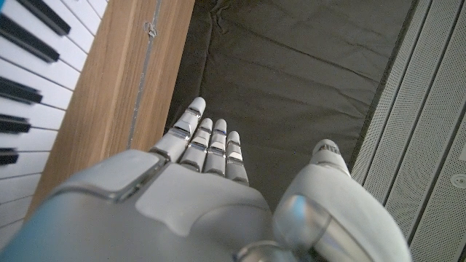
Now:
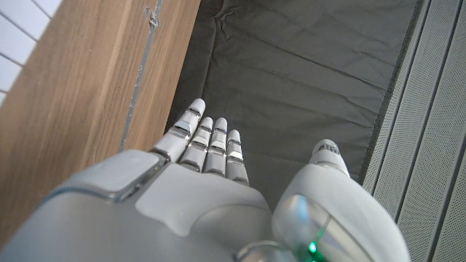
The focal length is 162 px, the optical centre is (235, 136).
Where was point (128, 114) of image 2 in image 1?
[133, 117]
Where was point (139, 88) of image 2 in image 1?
[142, 93]
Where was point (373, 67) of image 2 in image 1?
[367, 59]
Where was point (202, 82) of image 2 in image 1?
[200, 77]
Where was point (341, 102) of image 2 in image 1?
[335, 95]
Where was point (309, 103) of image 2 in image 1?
[303, 96]
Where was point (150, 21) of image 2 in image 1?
[149, 33]
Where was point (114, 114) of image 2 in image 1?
[122, 120]
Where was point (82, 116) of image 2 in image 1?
[98, 127]
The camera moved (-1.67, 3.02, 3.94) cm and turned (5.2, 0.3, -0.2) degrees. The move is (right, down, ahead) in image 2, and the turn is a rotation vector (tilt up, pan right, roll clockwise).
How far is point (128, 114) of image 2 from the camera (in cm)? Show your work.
Same point in image 1: (133, 117)
Lens distortion: small
Without the rotation = (133, 117) rotated by (-5.2, -0.3, 0.2) degrees = (133, 131)
Disparity in y = 131 − 114 = 17 px
Pixels from centre = 131 − 136 = -5 px
Depth = (focal length × move down − pixels from centre × move ahead) / disparity = (162 × 3.02 − (-5) × 3.94) / 17 = (489.24 − (-19.7)) / 17 = 508.94 / 17 = 29.9 cm
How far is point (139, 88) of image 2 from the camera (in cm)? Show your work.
Same point in image 1: (142, 93)
Lens distortion: small
Without the rotation = (142, 93) rotated by (-5.2, -0.3, 0.2) degrees = (143, 108)
Disparity in y = 108 − 88 = 20 px
Pixels from centre = 108 − 136 = -28 px
Depth = (focal length × move down − pixels from centre × move ahead) / disparity = (162 × 3.02 − (-28) × 3.94) / 20 = (489.24 − (-110.32)) / 20 = 599.56 / 20 = 30.0 cm
